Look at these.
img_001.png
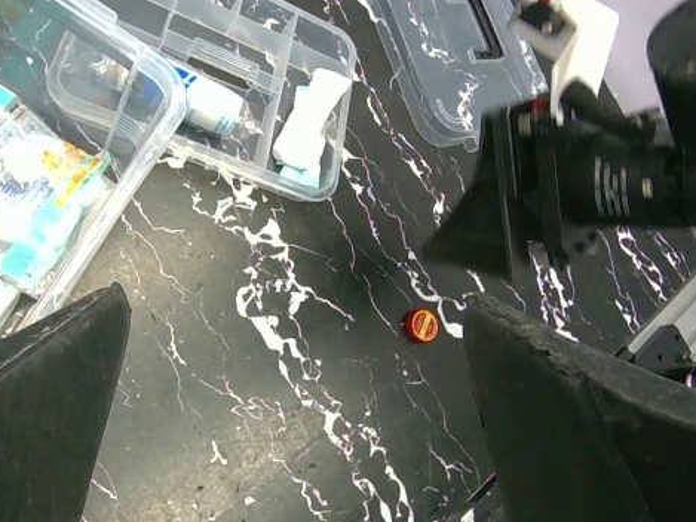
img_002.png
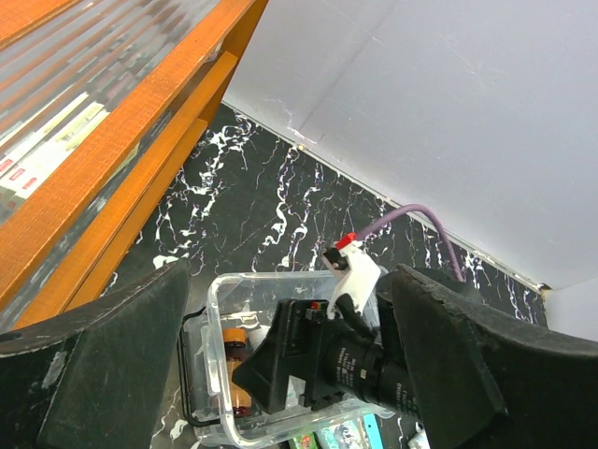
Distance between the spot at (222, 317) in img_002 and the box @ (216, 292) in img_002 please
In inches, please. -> 5.0
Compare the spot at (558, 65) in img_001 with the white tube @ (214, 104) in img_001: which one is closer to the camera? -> spot at (558, 65) in img_001
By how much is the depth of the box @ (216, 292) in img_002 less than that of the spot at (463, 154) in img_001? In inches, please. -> 6.4
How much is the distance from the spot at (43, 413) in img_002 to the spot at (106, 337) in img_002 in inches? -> 0.8
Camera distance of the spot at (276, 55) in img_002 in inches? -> 24.8
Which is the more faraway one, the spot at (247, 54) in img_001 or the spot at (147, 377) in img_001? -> spot at (247, 54) in img_001
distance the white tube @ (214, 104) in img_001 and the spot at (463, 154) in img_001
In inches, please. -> 9.7
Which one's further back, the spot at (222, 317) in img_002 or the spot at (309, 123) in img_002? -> spot at (309, 123) in img_002
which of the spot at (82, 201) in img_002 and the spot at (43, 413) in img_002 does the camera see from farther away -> spot at (82, 201) in img_002
